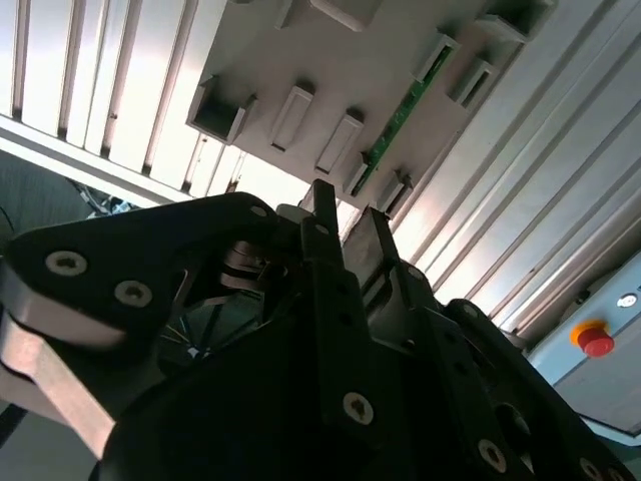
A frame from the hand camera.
From the point at (518,60) to the ram located at (400,117) it is 0.10 m.
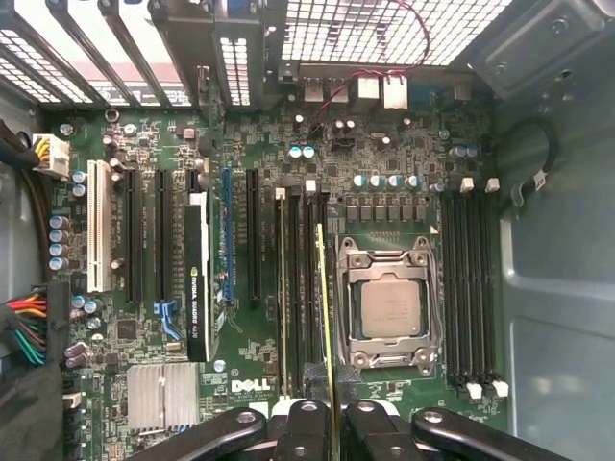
From the point at (254,281) to the black oblong card located at (197,279) it is 0.07 m.
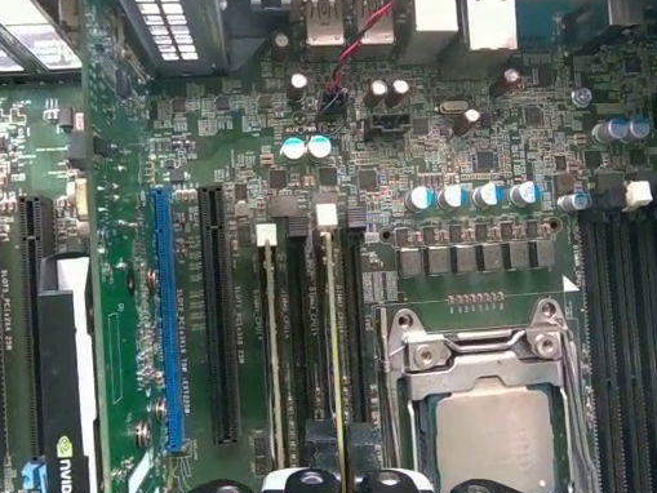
From the point at (120,236) to the processor socket located at (495,435) it is 0.15 m.
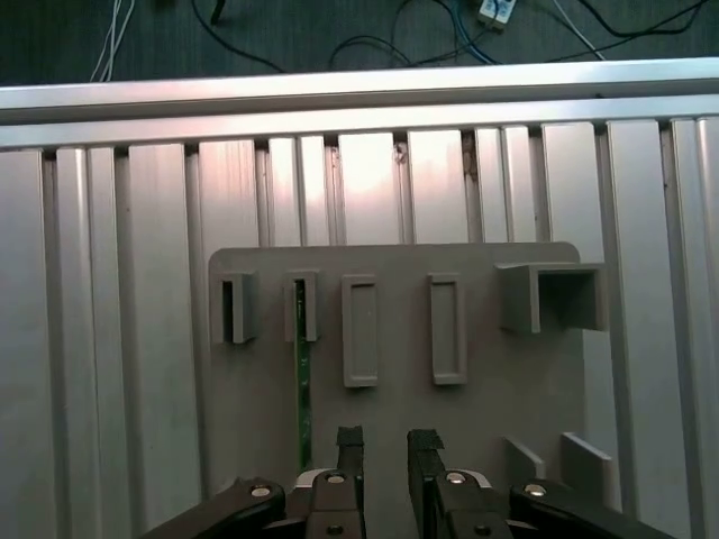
From the slatted metal table located at (112,338) to the point at (413,121) it is 0.21 m.
